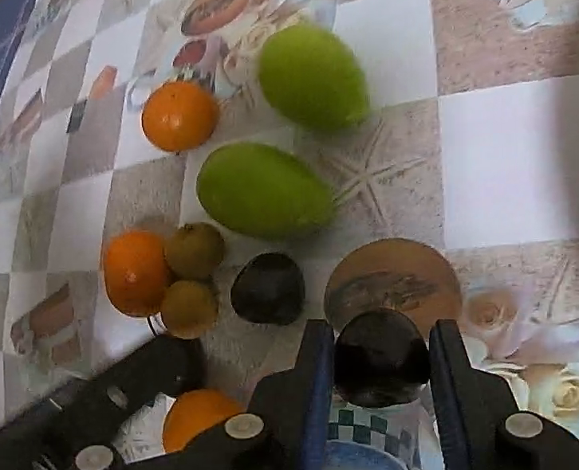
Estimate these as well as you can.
Answer this for the image: the dark plum at 380,357 closer to the camera than the spot at pixel 304,179? True or false?
true
Answer this for the image: the spot at pixel 310,444 closer to the camera than the spot at pixel 261,319? True or false?
true
Answer this for the image: the spot at pixel 218,57 closer to the camera than the spot at pixel 345,1? True or false?
false
Is the spot at pixel 135,266 out past 130 mm from the camera? True or false?
true
i need the depth for the spot at pixel 426,88
184 mm
